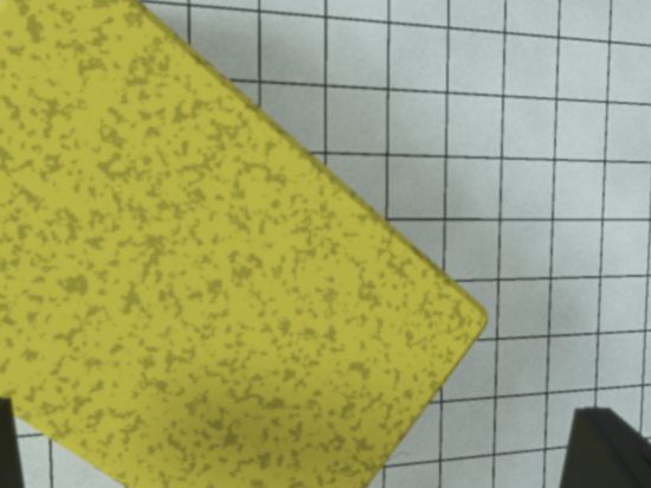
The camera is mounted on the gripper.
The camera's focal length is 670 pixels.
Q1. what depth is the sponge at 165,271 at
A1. 12.6 centimetres

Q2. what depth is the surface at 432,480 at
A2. 18.2 centimetres

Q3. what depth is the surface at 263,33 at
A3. 16.4 centimetres

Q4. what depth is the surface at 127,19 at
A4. 12.3 centimetres

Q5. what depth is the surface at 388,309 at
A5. 13.9 centimetres

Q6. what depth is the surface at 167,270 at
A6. 12.6 centimetres

